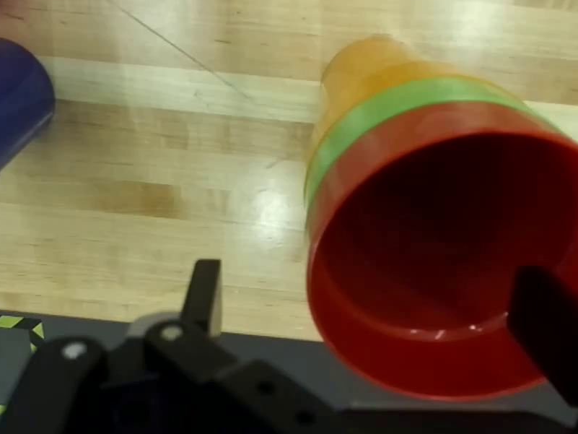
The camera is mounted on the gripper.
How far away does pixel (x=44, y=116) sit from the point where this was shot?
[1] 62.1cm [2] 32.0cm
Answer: [2]
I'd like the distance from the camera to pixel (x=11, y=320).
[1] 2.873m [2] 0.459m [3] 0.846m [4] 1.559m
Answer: [4]
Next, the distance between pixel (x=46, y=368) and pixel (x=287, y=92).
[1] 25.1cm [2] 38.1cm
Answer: [1]
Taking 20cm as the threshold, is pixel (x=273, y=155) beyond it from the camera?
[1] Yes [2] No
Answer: [1]
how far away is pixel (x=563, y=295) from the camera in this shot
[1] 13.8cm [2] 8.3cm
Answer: [1]
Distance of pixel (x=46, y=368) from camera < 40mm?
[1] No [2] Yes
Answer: [1]
